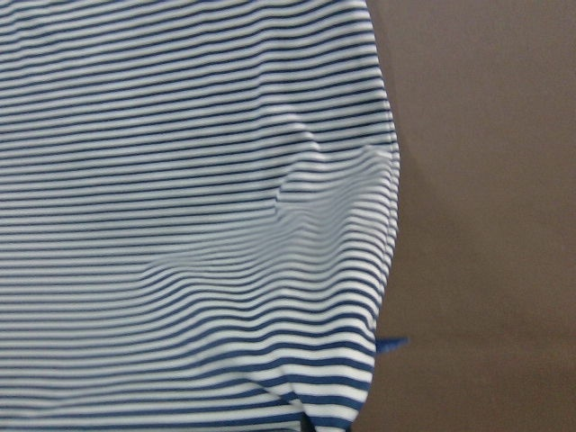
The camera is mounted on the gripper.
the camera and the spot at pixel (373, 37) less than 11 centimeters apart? No
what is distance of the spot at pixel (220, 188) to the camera It's about 30.2 centimeters away.
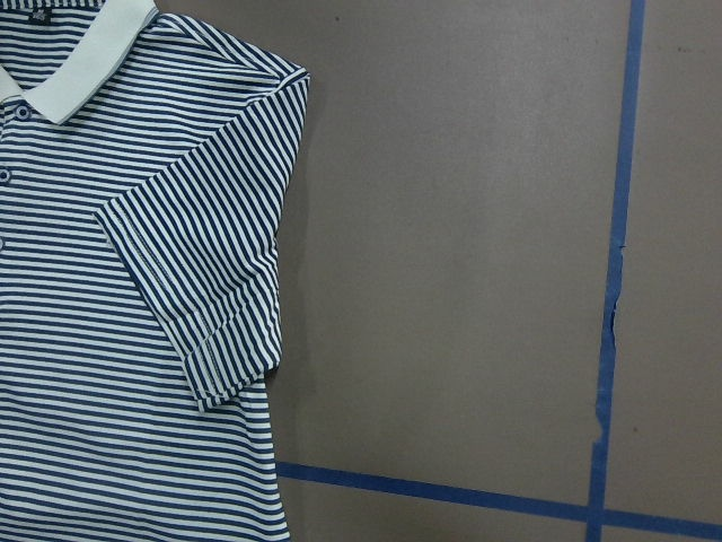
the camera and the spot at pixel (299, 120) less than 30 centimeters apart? No
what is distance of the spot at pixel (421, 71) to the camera It's about 37.7 centimeters away.
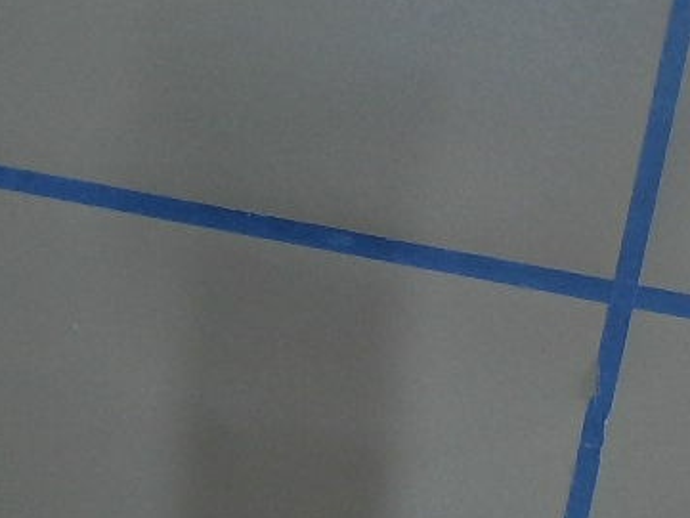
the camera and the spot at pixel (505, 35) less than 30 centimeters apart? No
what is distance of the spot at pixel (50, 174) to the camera It's about 39.7 centimeters away.
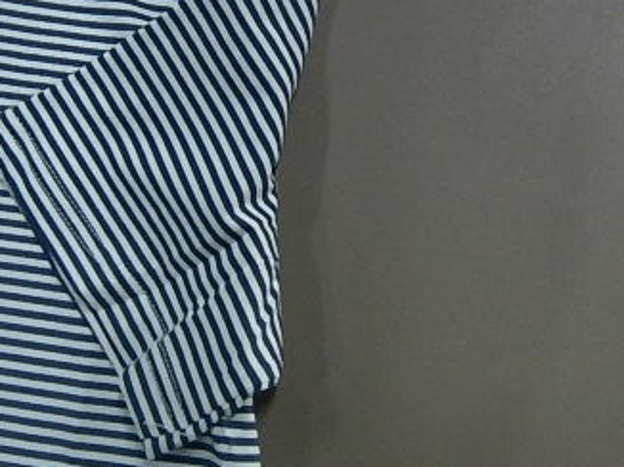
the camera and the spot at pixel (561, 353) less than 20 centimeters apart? No
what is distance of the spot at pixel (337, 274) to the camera It's about 37.2 centimeters away.
